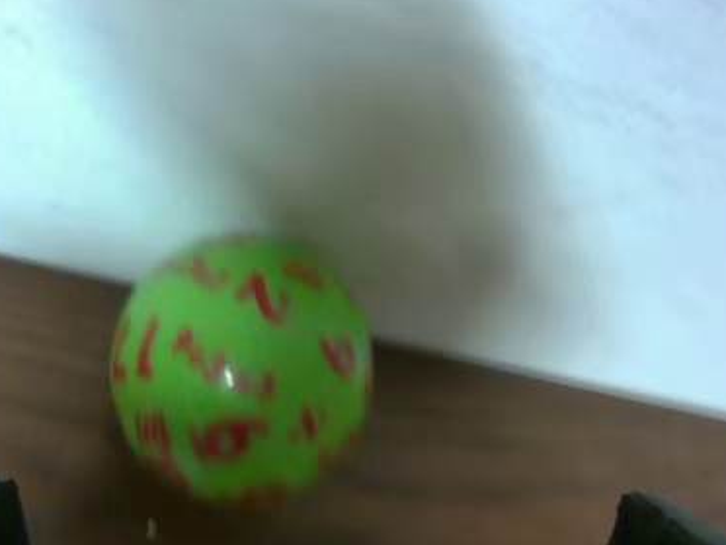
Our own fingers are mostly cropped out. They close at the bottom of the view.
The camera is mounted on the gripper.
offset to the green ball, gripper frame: left: 1 inch, up: 0 inches and forward: 2 inches
